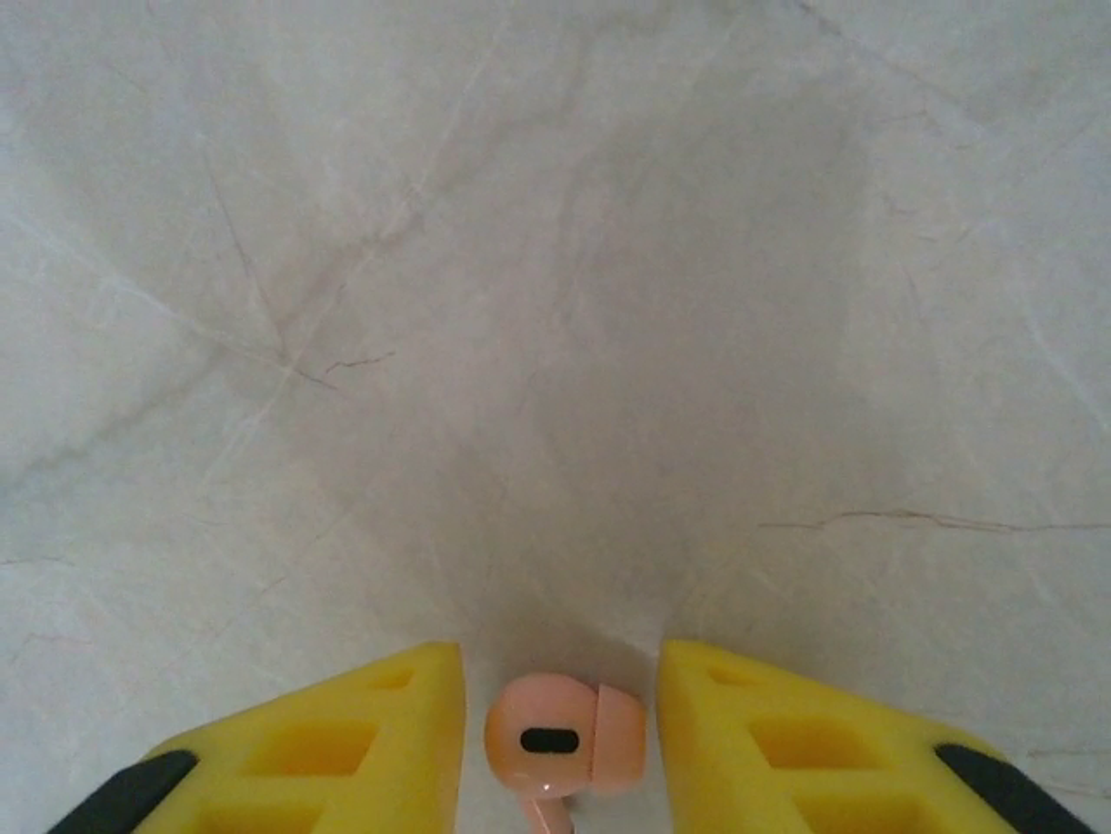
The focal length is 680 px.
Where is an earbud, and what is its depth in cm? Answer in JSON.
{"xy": [561, 739], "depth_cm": 9.2}
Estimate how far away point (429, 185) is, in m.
0.081
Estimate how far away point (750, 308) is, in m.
0.077
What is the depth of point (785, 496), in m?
0.082
